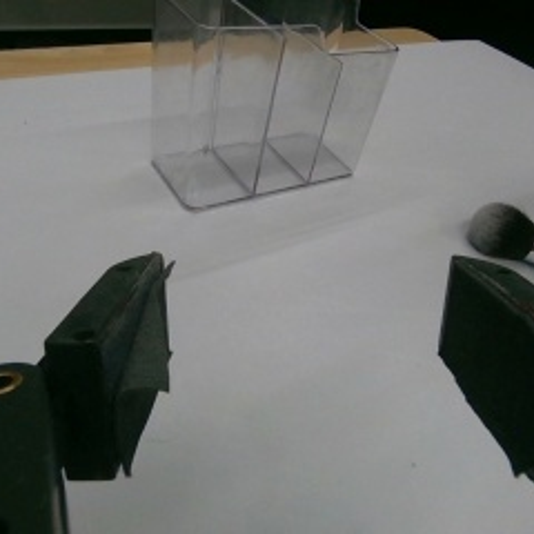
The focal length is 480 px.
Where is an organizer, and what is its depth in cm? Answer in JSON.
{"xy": [272, 70], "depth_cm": 23.5}
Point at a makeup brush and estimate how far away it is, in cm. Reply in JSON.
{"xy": [506, 236], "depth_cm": 28.5}
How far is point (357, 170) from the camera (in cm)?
34.3
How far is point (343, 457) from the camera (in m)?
0.186
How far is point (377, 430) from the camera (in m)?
0.197
